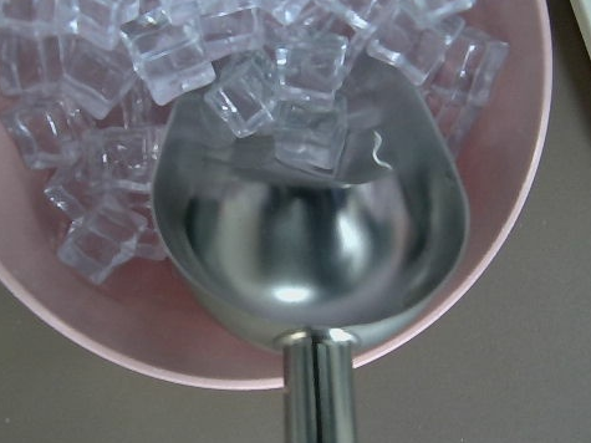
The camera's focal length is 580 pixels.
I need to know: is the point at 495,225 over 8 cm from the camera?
Yep.

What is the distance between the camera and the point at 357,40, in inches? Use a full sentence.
The point at 357,40 has a depth from the camera of 8.3 in.

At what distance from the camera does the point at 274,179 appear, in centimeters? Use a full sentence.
Looking through the camera, the point at 274,179 is about 14.4 cm away.

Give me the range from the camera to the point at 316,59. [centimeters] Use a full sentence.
The depth of the point at 316,59 is 19.4 cm.

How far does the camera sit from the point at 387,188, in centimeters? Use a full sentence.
The distance between the lens and the point at 387,188 is 14.6 cm.

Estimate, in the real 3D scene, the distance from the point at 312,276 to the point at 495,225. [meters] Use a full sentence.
Measured in 3D, the distance from the point at 312,276 to the point at 495,225 is 0.092 m.

